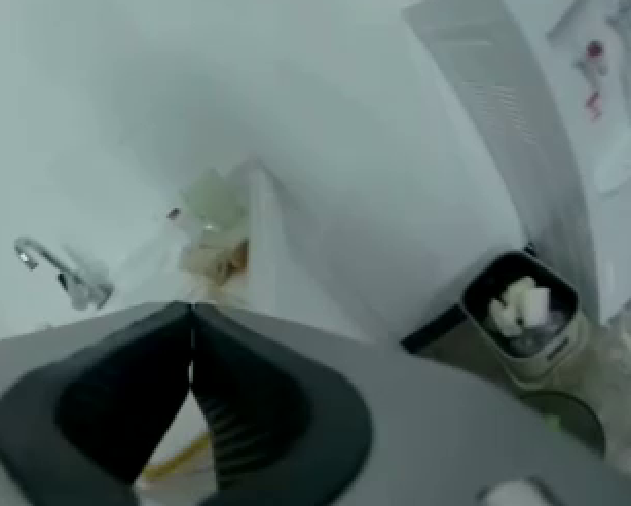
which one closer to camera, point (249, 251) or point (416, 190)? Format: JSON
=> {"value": "point (249, 251)"}
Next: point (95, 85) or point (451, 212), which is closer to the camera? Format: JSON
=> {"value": "point (95, 85)"}
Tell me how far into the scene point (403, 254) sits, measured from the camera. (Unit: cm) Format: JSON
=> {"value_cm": 77.0}
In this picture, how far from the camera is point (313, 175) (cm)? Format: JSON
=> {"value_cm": 62.3}
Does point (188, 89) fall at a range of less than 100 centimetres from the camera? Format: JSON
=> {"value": true}
